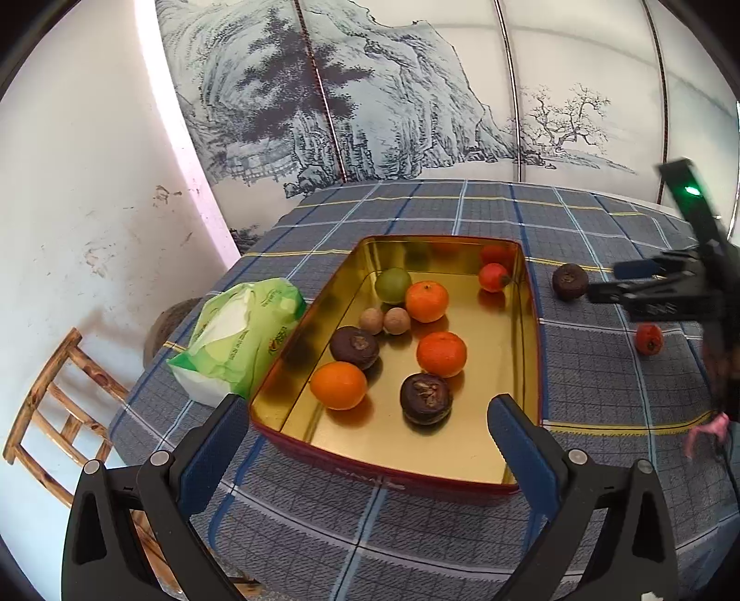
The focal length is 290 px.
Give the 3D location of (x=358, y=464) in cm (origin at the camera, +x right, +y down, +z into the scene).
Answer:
(-0.5, 7.6, 13.0)

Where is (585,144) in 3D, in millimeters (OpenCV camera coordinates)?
(574, -451, 482)

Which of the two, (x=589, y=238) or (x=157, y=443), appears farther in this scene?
(x=589, y=238)

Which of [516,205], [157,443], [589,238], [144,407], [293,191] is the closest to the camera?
[157,443]

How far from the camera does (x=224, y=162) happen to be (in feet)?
2.446

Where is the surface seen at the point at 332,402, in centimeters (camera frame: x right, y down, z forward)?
(-2.5, 6.2, 19.4)

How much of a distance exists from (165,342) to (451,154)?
0.750 meters

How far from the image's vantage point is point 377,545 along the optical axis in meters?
0.131

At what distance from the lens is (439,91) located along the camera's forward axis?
526 mm

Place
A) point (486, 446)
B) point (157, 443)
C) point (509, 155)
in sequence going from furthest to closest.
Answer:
point (509, 155), point (157, 443), point (486, 446)

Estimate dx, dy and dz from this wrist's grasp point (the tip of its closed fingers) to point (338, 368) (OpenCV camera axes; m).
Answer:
(-0.021, 0.004, 0.069)

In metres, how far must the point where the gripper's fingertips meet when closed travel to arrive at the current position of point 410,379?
0.071

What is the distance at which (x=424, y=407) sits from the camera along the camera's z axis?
0.179m

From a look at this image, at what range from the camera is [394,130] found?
24.56 inches

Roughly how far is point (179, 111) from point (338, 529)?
43.86 inches

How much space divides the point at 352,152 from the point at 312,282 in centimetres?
52.0

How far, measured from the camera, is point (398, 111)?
1.915ft

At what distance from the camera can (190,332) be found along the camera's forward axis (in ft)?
1.087

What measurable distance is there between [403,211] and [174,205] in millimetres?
811

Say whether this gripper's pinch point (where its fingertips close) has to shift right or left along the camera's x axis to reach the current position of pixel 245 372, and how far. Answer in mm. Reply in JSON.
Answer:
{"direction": "left", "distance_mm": 92}

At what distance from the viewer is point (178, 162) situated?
28.91 inches

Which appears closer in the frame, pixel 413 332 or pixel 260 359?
pixel 260 359

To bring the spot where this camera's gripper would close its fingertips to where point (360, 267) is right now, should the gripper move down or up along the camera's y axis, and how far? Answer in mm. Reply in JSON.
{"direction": "up", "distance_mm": 86}

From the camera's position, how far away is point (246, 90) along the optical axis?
568mm

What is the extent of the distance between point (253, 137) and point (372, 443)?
861 mm

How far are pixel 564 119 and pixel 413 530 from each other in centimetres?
85.6

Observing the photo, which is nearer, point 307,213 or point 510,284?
point 510,284
